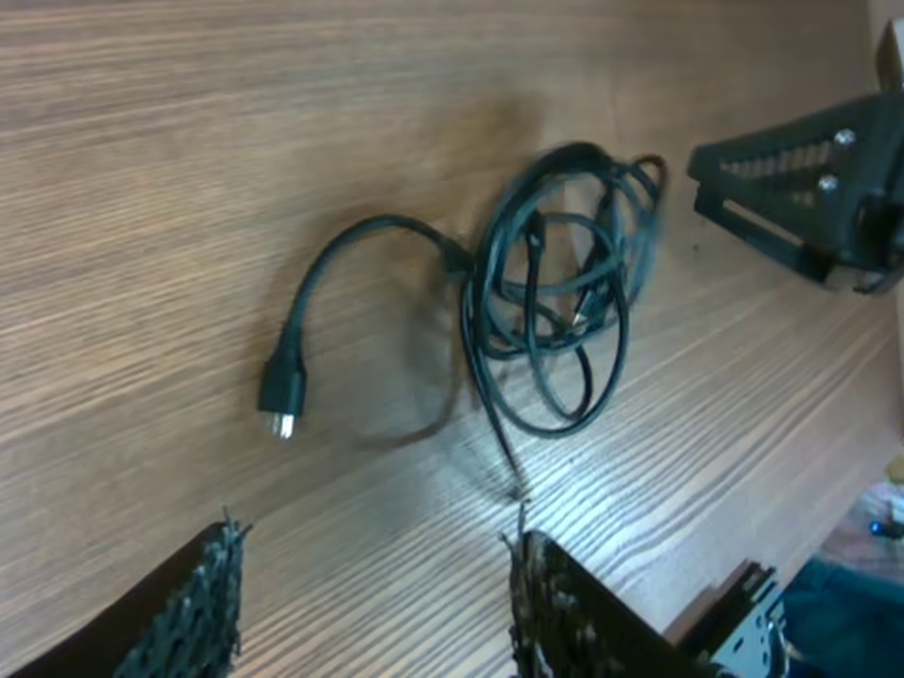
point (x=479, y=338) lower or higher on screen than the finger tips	higher
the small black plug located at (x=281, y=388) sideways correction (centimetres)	4.7 to the left
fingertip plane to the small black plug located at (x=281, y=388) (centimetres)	17.2
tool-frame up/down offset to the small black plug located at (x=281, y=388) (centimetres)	7.2 down
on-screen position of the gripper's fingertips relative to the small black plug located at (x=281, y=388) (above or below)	below
